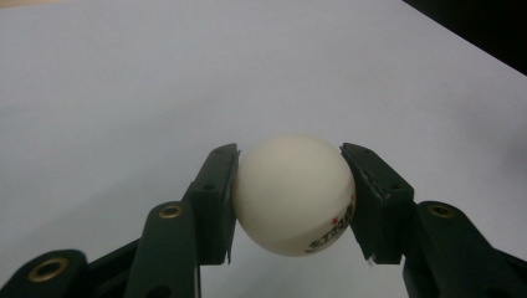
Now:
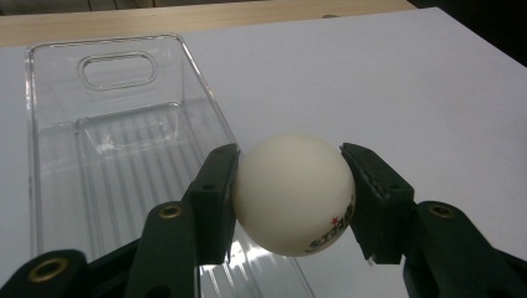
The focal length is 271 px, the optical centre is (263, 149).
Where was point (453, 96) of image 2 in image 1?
[366, 64]
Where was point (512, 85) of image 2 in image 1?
[430, 45]
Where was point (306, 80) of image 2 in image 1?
[172, 63]
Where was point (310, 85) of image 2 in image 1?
[176, 69]
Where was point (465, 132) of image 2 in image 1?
[380, 106]
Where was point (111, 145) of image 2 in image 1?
out of view
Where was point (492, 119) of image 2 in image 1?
[411, 87]
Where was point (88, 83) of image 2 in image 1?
out of view
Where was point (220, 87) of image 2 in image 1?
[28, 87]
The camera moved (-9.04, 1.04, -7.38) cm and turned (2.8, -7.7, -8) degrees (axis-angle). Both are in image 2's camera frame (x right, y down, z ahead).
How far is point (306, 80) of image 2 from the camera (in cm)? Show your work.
Same point in image 1: (172, 63)
Lens distortion: small
Corrected for the turn = (172, 63) rotated by (-2.8, 7.7, 8) degrees = (223, 71)
Shift in x = 223 - 306 = -83 px
Pixels from centre = 223 - 263 = -40 px
Depth = (focal length * move right - pixels from centre * move ahead) / shift = (271 * (-9.04) - (-40) * (-7.38)) / (-83) = (-2449.84 - 295.2) / (-83) = -2745.04 / (-83) = 33.1 cm
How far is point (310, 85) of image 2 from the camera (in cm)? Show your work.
Same point in image 1: (176, 69)
Lens distortion: small
Corrected for the turn = (176, 69) rotated by (-2.8, 7.7, 8) degrees = (226, 77)
Shift in x = 226 - 310 = -84 px
Pixels from centre = 226 - 263 = -37 px
Depth = (focal length * move right - pixels from centre * move ahead) / shift = (271 * (-9.04) - (-37) * (-7.38)) / (-84) = (-2449.84 - 273.06) / (-84) = -2722.9 / (-84) = 32.4 cm
